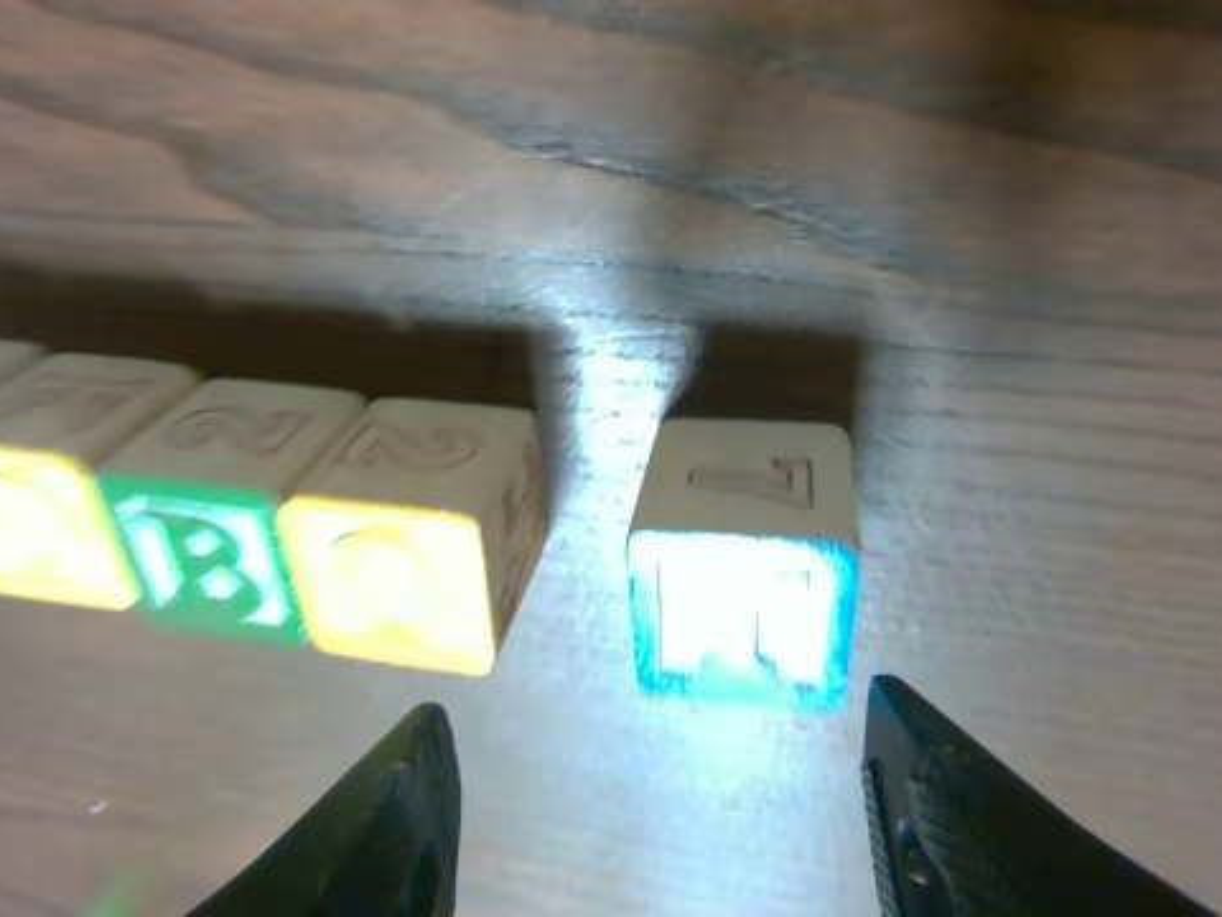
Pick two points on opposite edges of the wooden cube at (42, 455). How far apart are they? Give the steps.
Physical size ≈ 4.1 cm
Edges: (20, 594), (59, 355)
Size in the image = √((59 − 20)² + (594 − 355)²) = 242 px
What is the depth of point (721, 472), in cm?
11.8
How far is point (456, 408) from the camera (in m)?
0.137
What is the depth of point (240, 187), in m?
0.125
